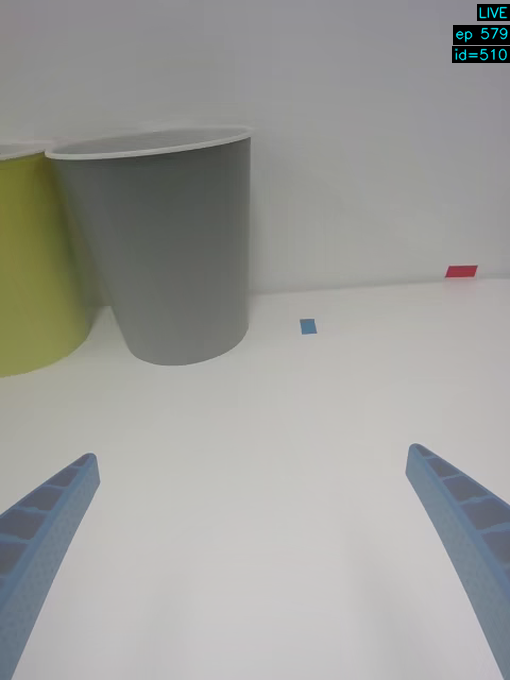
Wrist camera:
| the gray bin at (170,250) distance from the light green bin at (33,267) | 15.7 centimeters. |
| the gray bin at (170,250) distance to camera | 39.7 centimeters. |
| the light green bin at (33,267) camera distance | 43.5 centimeters. |
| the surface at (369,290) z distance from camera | 61.1 centimeters. |
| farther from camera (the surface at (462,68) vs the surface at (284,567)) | The surface at (462,68). |
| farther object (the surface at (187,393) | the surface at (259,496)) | The surface at (187,393). |
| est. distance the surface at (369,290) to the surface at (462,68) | 28.5 centimeters. |
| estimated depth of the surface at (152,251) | 39.4 centimeters. |
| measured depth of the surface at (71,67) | 47.5 centimeters. |
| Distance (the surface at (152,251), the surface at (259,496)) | 23.9 centimeters. |
